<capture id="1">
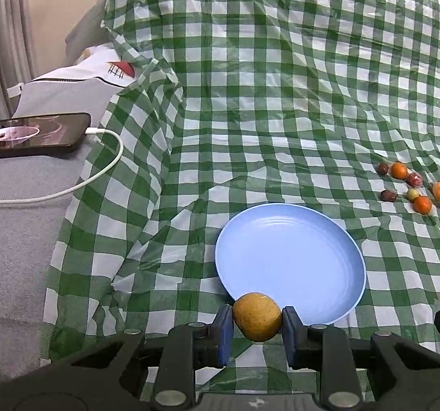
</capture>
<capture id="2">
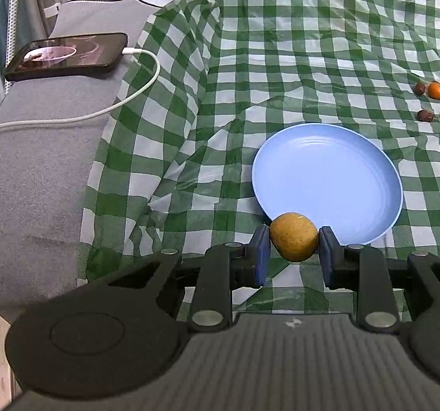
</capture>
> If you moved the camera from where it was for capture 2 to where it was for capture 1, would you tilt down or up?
up
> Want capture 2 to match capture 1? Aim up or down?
up
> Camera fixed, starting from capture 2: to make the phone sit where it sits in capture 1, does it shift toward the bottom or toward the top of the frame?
toward the bottom
